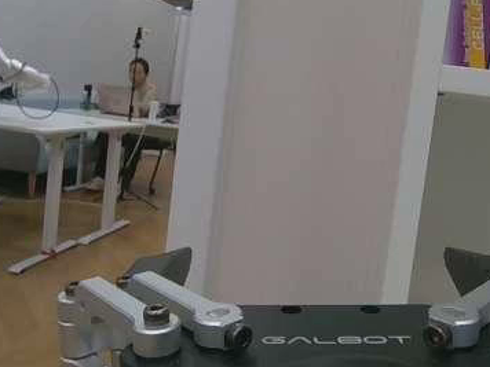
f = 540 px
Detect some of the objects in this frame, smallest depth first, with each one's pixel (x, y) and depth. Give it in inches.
1. black chair: [130, 165]; 169.5 in
2. laptop: [112, 99]; 170.3 in
3. black tripod: [127, 194]; 180.0 in

